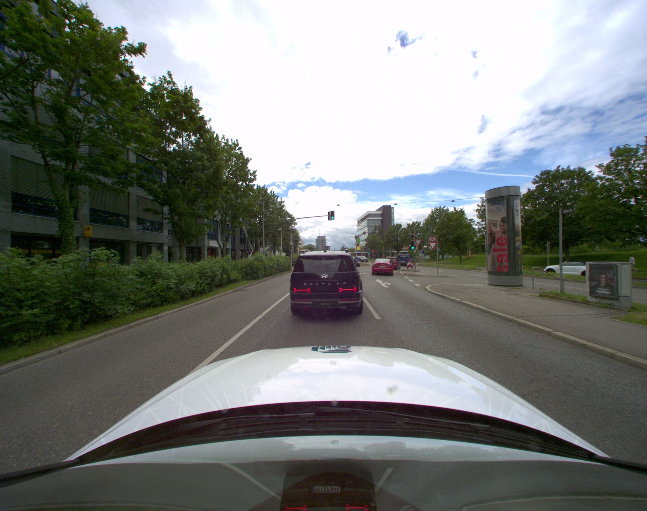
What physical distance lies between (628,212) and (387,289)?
25760 millimetres

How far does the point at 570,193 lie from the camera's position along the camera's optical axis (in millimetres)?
30126

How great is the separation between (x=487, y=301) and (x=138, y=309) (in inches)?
419

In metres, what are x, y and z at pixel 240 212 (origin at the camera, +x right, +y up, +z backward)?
(-10.35, 4.87, -28.69)

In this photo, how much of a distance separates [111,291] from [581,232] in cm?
4898

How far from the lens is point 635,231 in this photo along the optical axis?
2221 cm

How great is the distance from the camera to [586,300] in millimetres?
6904

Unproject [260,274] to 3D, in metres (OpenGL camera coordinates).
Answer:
(-4.79, -1.41, -17.14)

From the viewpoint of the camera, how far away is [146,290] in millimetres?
7493

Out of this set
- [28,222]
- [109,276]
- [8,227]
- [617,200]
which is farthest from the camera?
[617,200]

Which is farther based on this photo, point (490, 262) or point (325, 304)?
point (490, 262)

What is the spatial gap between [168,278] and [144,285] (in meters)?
0.94

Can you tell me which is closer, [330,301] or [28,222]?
[330,301]

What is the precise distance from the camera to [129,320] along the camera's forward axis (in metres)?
6.07

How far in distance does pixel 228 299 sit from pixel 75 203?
347 inches

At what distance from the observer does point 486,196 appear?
12.4 metres

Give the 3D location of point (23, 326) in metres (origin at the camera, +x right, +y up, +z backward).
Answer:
(-5.48, -1.28, -4.35)

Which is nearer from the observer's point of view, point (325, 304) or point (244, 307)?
point (325, 304)

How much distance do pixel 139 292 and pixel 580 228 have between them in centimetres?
4129

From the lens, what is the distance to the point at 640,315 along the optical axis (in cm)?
530

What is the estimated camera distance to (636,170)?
19077 millimetres

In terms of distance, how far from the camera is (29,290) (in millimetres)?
4490

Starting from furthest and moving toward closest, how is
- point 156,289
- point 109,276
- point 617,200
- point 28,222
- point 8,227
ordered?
1. point 617,200
2. point 28,222
3. point 8,227
4. point 156,289
5. point 109,276
